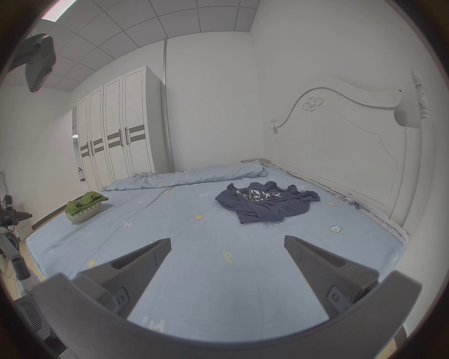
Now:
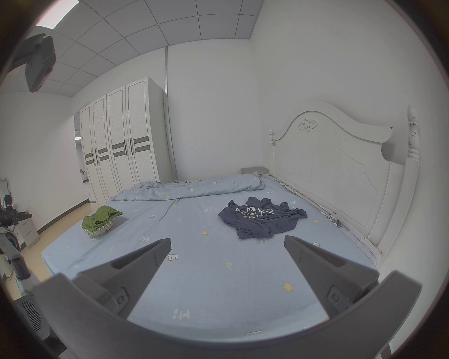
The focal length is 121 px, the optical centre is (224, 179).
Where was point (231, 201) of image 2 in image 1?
[231, 184]
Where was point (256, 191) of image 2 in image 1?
[258, 177]
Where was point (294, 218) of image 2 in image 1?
[306, 200]
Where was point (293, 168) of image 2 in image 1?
[298, 153]
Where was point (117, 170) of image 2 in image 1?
[112, 161]
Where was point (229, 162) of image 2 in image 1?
[229, 154]
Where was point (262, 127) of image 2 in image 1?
[263, 118]
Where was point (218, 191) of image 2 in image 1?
[216, 177]
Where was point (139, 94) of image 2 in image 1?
[136, 83]
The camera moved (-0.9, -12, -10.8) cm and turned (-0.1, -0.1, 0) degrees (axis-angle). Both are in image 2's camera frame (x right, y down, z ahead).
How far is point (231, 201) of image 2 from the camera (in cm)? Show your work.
In image 1: (231, 184)
Lens distortion: small
With the camera's turn undone = (231, 184) rotated by (0.1, 0.1, 0) degrees = (231, 184)
Disparity in y = 184 − 201 = -17 px
Pixels from centre = 184 − 179 = 5 px
Depth = (focal length × move down − pixels from centre × move ahead) ÷ disparity = (121 × (-12) − 5 × (-10.8)) ÷ (-17) = (-1452 − (-54)) ÷ (-17) = -1398 ÷ (-17) = 82.2 cm
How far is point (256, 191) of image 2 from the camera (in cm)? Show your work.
In image 1: (258, 177)
Lens distortion: small
With the camera's turn undone = (258, 177) rotated by (0.1, 0.1, 0) degrees = (258, 177)
Disparity in y = 177 − 191 = -14 px
Pixels from centre = 177 − 179 = -2 px
Depth = (focal length × move down − pixels from centre × move ahead) ÷ disparity = (121 × (-12) − (-2) × (-10.8)) ÷ (-14) = (-1452 − 21.6) ÷ (-14) = -1473.6 ÷ (-14) = 105.3 cm
